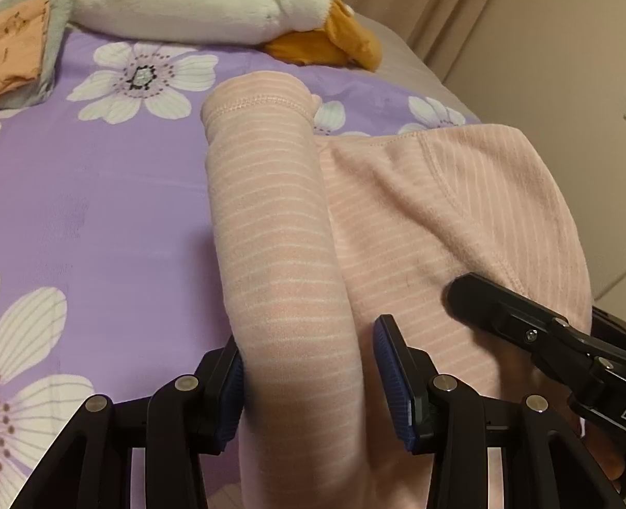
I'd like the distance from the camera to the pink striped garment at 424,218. 13.5 cm
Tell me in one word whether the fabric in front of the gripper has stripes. Yes
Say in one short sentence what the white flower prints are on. The white flower prints are on the purple bedspread.
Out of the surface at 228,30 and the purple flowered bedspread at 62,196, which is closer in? the purple flowered bedspread at 62,196
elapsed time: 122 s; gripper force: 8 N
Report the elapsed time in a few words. 122 s
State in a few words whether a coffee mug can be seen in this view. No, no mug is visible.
